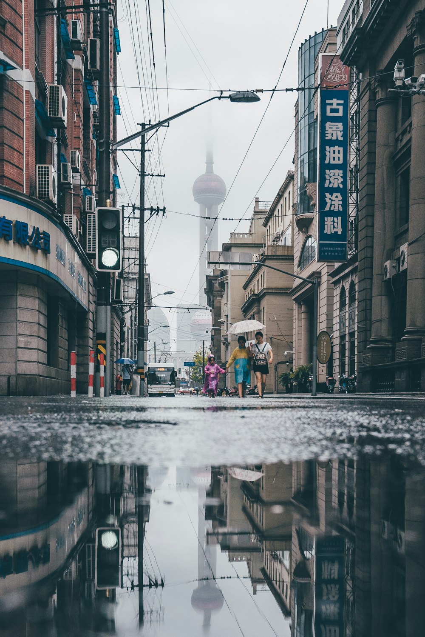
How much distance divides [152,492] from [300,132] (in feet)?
173

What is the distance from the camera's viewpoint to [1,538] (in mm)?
1356

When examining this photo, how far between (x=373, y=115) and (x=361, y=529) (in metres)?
31.9

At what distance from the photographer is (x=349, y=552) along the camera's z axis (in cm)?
131

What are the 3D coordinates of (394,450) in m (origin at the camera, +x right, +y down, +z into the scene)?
(0.83, 0.60, 3.03)

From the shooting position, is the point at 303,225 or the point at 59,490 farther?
the point at 303,225

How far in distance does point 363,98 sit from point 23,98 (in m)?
17.7

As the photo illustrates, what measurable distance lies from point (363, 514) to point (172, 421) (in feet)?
10.7

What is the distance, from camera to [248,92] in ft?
57.2

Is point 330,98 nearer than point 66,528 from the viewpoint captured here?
No

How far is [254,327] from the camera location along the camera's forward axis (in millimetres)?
24500

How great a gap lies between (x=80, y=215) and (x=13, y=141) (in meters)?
11.6

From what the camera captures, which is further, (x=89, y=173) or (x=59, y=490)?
(x=89, y=173)

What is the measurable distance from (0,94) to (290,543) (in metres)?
20.5

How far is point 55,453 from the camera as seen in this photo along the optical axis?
2.87 m

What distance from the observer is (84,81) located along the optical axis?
103ft

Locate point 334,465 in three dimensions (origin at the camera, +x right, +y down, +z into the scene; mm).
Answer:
(458, 554, 2506)

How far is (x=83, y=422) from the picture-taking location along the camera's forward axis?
4.65 metres

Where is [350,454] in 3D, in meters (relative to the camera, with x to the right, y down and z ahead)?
(0.60, 0.59, 2.87)

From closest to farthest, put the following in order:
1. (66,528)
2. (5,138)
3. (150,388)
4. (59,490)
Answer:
(66,528) < (59,490) < (5,138) < (150,388)

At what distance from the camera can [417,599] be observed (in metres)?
1.06

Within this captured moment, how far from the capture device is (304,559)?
1312 millimetres

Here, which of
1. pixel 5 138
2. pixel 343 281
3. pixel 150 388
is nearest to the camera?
pixel 5 138
